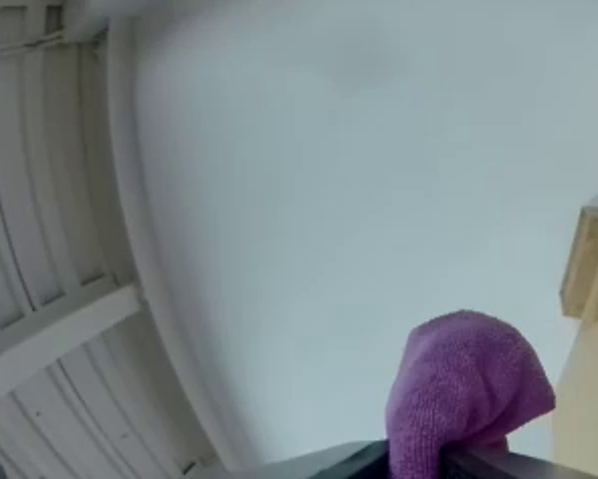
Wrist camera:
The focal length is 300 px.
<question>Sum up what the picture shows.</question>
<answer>A purple cloth is at the gripper in front of a pale wall, with a white beamed ceiling to the left.</answer>
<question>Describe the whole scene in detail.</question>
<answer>A bunched purple cloth is at the bottom of the view, with dark gripper parts beside it. Behind it is a large, plain, pale blue-grey wall, with a white boarded ceiling and beam on the left. Part of a light wooden object shows at the right edge.</answer>
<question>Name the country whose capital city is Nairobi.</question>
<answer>Kenya</answer>
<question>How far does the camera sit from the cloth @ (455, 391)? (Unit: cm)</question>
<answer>8.1</answer>
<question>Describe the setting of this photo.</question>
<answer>It looks like an indoor space with a plain pale wall and a white ceiling of boards and beams.</answer>
